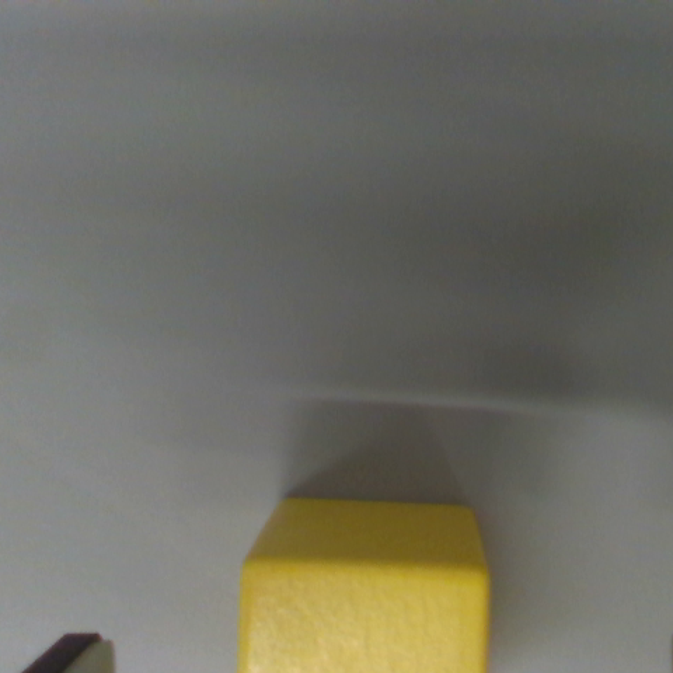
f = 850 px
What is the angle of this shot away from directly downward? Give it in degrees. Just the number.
7
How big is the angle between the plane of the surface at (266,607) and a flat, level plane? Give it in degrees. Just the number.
3
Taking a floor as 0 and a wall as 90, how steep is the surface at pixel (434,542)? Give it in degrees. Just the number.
89
